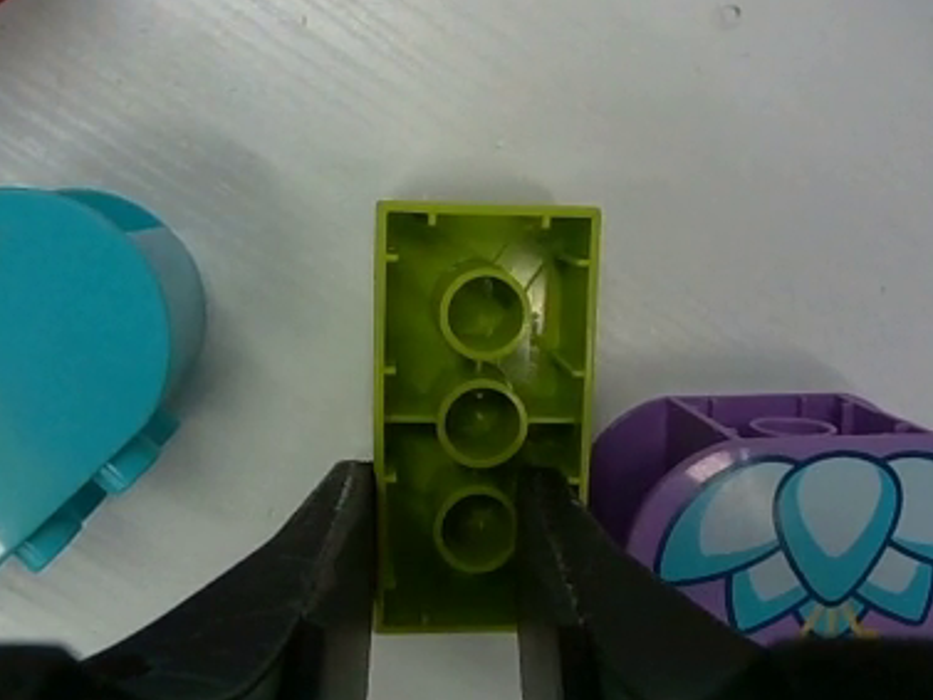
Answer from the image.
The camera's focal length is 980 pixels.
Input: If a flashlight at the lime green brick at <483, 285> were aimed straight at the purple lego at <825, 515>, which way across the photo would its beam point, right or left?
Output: Right
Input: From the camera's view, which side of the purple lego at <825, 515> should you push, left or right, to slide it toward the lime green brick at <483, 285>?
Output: Right
